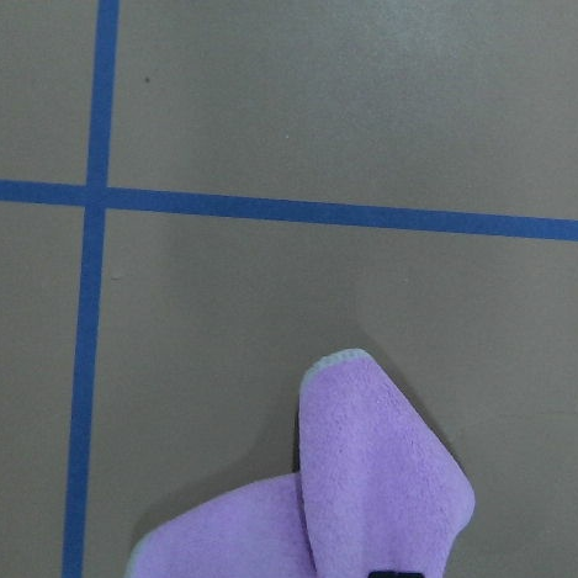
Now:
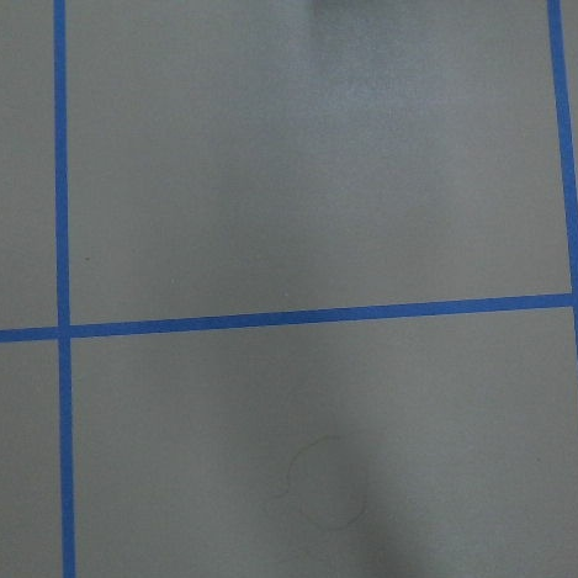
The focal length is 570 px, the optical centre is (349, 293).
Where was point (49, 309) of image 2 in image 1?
[74, 156]
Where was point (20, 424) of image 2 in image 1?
[8, 338]
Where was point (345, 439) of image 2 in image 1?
[532, 422]
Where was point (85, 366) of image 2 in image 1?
[127, 257]
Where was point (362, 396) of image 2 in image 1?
[567, 359]
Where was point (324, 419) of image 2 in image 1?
[504, 388]
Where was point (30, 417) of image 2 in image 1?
[26, 328]
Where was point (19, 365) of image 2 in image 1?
[13, 241]
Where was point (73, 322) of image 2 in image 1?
[110, 183]
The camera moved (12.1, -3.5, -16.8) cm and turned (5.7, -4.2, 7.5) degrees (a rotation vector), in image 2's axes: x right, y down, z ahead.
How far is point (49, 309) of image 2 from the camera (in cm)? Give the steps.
Same point in image 1: (74, 156)
Lens distortion: small
With the camera's turn undone = (74, 156) rotated by (-5.7, 4.2, -7.5) degrees = (116, 250)
Disparity in x = 116 − 49 = 67 px
Pixels from centre = 116 − 349 = -233 px
Depth = (focal length × move right − pixels from centre × move ahead) ÷ disparity = (570 × 12.1 − (-233) × (-16.8)) ÷ 67 = (6897 − 3914.4) ÷ 67 = 2982.6 ÷ 67 = 44.5 cm
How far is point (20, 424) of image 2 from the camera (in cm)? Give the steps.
Same point in image 1: (8, 338)
Lens distortion: small
With the camera's turn undone = (8, 338) rotated by (-5.7, 4.2, -7.5) degrees = (69, 433)
Disparity in x = 69 − 20 = 49 px
Pixels from centre = 69 − 349 = -280 px
Depth = (focal length × move right − pixels from centre × move ahead) ÷ disparity = (570 × 12.1 − (-280) × (-16.8)) ÷ 49 = (6897 − 4704) ÷ 49 = 2193 ÷ 49 = 44.8 cm
